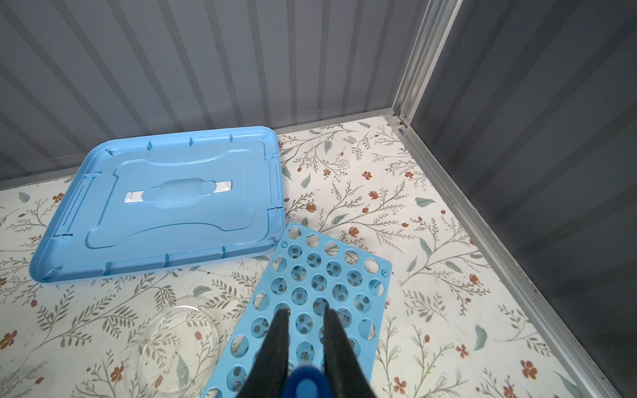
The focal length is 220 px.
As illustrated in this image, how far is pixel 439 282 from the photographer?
29.4 cm

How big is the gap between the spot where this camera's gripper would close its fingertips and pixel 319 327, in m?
0.14

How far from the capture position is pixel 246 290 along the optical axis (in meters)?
0.29

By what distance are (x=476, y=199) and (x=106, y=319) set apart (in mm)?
582

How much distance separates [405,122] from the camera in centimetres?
52.6

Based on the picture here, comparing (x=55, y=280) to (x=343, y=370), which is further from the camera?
(x=55, y=280)

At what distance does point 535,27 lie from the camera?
0.27 metres

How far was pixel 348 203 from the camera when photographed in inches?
14.26

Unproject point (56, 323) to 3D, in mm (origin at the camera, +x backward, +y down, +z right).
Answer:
(-267, 146, -300)

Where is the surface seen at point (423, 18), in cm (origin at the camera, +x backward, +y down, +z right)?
(-39.5, -29.3, 20.6)

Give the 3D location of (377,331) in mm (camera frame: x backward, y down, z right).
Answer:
(-214, 123, 67)

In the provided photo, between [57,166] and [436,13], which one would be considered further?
[57,166]

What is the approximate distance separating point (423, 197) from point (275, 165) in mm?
254

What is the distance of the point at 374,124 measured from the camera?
18.37 inches

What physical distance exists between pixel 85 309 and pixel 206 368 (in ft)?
0.57

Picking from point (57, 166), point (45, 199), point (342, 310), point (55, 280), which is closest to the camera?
point (342, 310)

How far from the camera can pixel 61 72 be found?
31.6cm

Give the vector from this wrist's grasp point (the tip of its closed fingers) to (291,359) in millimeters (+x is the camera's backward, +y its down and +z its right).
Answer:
(-107, 89, -13)

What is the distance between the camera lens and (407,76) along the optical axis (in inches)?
18.47

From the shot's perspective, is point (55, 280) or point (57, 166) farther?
point (57, 166)

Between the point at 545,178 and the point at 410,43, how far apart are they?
30.6 cm

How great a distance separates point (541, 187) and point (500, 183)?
0.05 metres

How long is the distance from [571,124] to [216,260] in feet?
1.51

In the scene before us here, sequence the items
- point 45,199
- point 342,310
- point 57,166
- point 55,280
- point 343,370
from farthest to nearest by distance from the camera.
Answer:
point 57,166, point 45,199, point 55,280, point 342,310, point 343,370

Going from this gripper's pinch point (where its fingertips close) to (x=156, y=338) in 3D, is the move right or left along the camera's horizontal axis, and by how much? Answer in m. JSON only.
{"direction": "left", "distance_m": 0.174}

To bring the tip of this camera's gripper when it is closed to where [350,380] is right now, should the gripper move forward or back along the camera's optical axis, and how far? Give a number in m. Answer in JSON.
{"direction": "back", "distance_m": 0.035}

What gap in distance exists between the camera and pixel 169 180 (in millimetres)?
378
